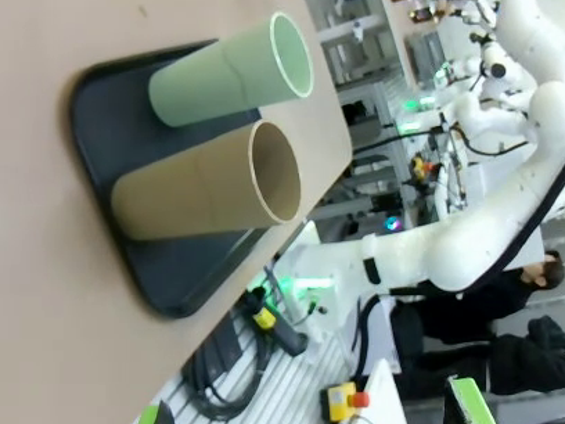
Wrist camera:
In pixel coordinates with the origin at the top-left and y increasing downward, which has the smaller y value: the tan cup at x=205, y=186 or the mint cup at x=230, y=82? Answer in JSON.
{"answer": "the mint cup"}
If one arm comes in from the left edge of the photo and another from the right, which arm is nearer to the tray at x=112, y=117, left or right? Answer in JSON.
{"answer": "left"}
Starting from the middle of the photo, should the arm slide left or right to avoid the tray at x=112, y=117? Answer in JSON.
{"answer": "right"}
